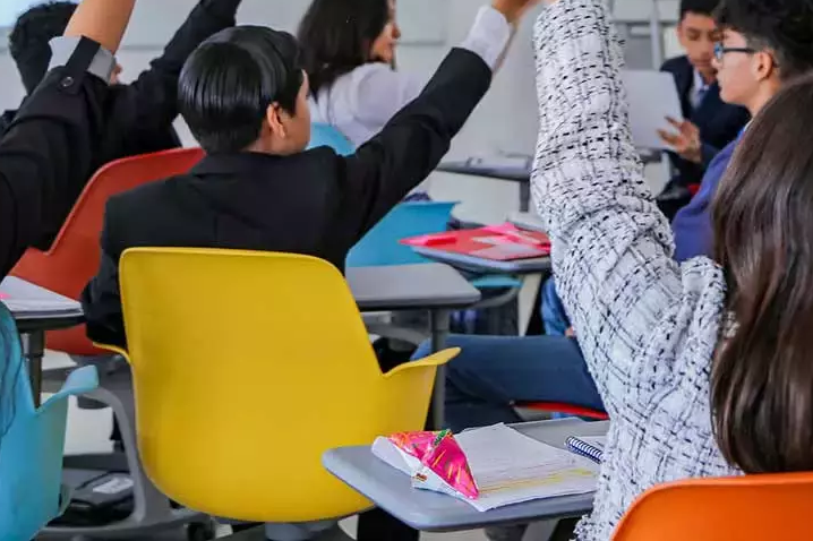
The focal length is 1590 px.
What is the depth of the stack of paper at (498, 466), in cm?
200.8
